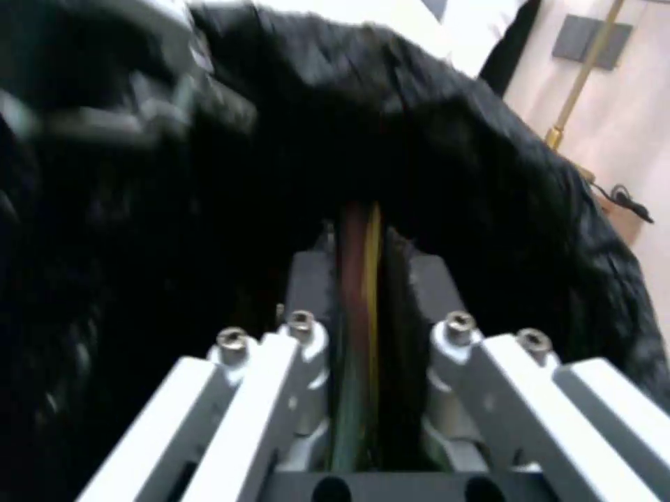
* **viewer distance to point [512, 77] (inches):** 43.2
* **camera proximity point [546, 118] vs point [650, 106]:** point [650, 106]
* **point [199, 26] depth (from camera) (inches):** 5.7
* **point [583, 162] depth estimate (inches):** 37.2
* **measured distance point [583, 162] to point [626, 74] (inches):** 7.1
